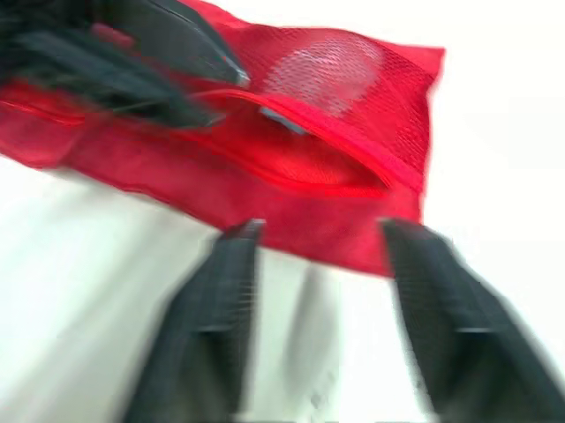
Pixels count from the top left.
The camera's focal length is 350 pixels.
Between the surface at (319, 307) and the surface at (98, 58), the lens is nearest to the surface at (98, 58).
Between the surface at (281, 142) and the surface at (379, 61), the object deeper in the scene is the surface at (379, 61).
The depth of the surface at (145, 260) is 6 inches.
